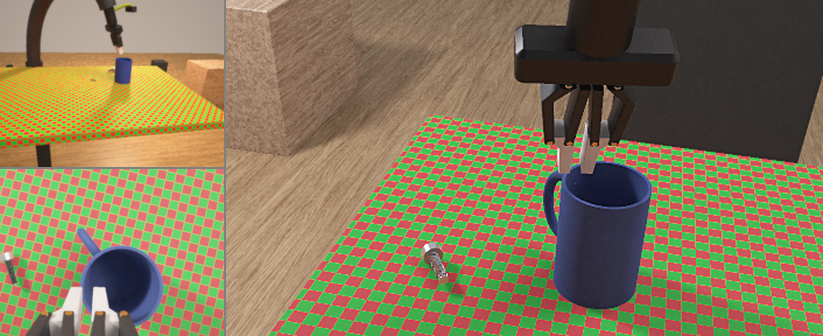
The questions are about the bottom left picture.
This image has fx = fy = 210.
Q1. From the viewpoint of this shot, is the bolt seen at 9,265 under 600 mm away? Yes or no?
A1. yes

Q2. How far does the camera sit from the mug seen at 122,279, in mm?
A2. ~299 mm

Q3. Next, the distance between the mug seen at 122,279 and the bolt seen at 9,265. I need it in mm.
A3. ~157 mm

Q4. Can you estimate how far pixel 178,269 is from pixel 23,185, in mm?
A4. ~254 mm

